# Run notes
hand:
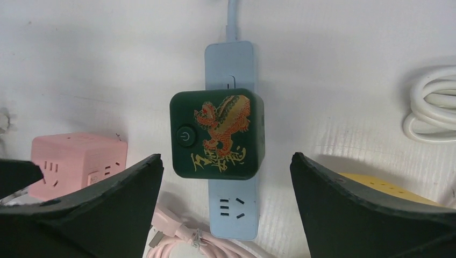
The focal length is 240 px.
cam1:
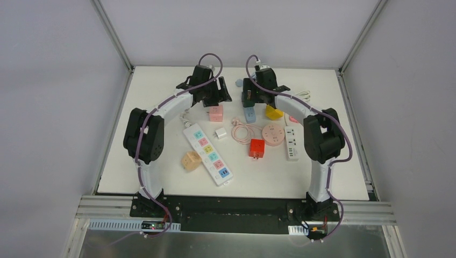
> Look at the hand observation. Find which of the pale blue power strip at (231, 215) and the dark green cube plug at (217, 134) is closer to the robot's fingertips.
dark green cube plug
